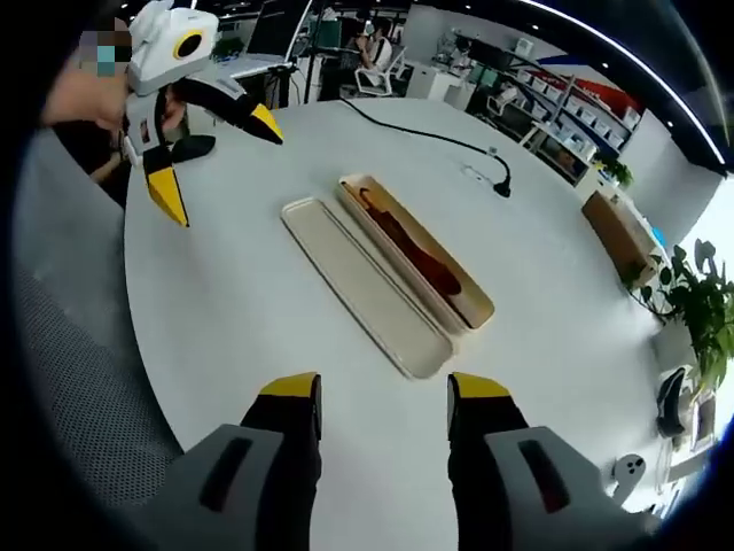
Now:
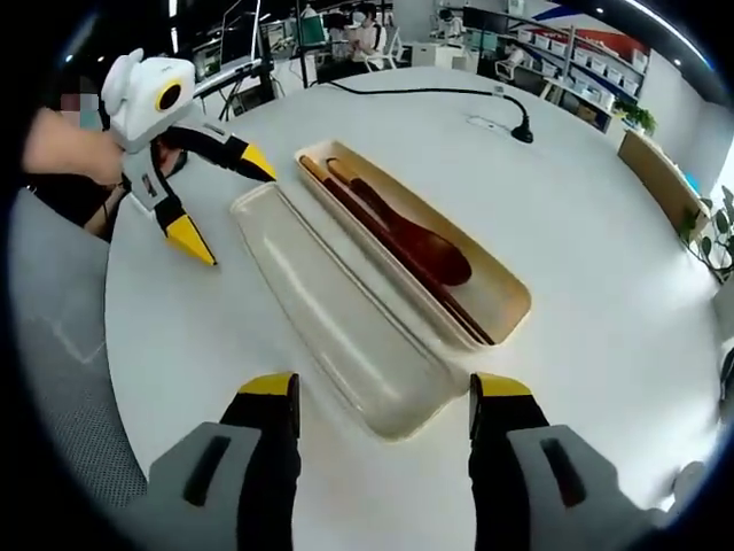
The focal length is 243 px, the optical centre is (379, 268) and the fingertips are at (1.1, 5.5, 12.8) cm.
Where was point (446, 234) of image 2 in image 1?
[444, 261]
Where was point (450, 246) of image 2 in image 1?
[446, 269]
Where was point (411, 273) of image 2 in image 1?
[424, 279]
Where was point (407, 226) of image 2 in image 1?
[419, 251]
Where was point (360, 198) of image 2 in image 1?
[388, 225]
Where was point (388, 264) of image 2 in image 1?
[407, 269]
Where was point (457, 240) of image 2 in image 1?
[451, 266]
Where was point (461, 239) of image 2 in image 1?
[453, 266]
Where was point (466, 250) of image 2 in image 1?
[456, 274]
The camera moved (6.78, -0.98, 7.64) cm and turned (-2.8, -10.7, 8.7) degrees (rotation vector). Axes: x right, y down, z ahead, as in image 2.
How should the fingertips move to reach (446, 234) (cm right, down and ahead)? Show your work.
Same point in image 1: (444, 261)
Lens distortion: small
Corrected for the turn = (444, 261) rotated by (2.8, 10.7, -8.7) degrees = (493, 234)
Shift in x = 493 − 446 = 47 px
Pixels from centre = 493 − 379 = 114 px
Depth = (focal length × move right − pixels from centre × move ahead) / shift = (243 × 6.78 − 114 × 7.64) / 47 = (1647.54 − 870.96) / 47 = 776.58 / 47 = 16.5 cm
Right of the camera = (x − centre x) × depth / focal length = (446 − 379) × 16.5 / 243 = 4.5 cm
Down from the camera = (y − centre y) × depth / focal length = (234 − 268) × 16.5 / 243 = -2.3 cm
From the fingertips = (right, down, depth) − fingertips = (4.5, -2.3, 16.5) − (1.1, 5.5, 12.8) = (3.4, -7.8, 3.7) cm
Between the fingers? no
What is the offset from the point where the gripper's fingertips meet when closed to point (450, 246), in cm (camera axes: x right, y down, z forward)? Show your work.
Same point in image 1: (446, 269)
Lens distortion: small
Corrected for the turn = (446, 269) rotated by (2.8, 10.7, -8.7) degrees = (497, 242)
Shift in x = 497 − 450 = 47 px
Pixels from centre = 497 − 379 = 118 px
Depth = (focal length × move right − pixels from centre × move ahead) / shift = (243 × 6.78 − 118 × 7.64) / 47 = (1647.54 − 901.52) / 47 = 746.02 / 47 = 15.9 cm
Right of the camera ≈ 4.8 cm
Down from the camera ≈ -1.5 cm
From the fingertips = (right, down, depth) − fingertips = (4.8, -1.5, 15.9) − (1.1, 5.5, 12.8) = (3.7, -7.0, 3.1) cm
Between the fingers? no
